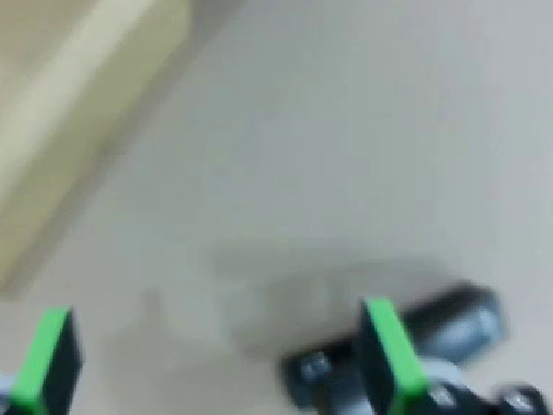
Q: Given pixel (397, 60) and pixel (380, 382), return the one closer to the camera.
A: I'd say pixel (380, 382).
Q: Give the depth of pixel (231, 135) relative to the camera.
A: The depth is 271 millimeters.
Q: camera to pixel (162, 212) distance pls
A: Looks like 263 millimeters.
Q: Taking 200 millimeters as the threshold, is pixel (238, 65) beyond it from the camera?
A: yes
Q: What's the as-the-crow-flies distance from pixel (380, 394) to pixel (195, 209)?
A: About 167 millimeters apart.
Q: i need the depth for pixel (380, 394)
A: Pixel (380, 394) sits about 119 millimeters away.
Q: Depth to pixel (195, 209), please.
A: Around 266 millimeters.
